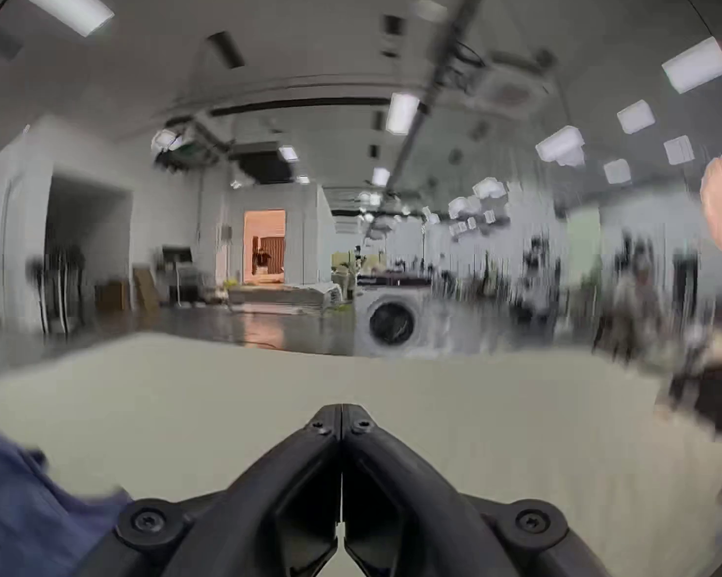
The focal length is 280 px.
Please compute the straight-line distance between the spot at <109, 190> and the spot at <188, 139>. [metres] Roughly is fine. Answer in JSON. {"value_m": 2.0}
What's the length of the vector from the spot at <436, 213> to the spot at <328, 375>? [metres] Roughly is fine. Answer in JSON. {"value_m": 7.3}
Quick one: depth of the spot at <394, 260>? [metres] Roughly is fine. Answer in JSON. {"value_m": 7.4}
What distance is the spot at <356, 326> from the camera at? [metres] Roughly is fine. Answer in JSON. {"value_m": 2.1}
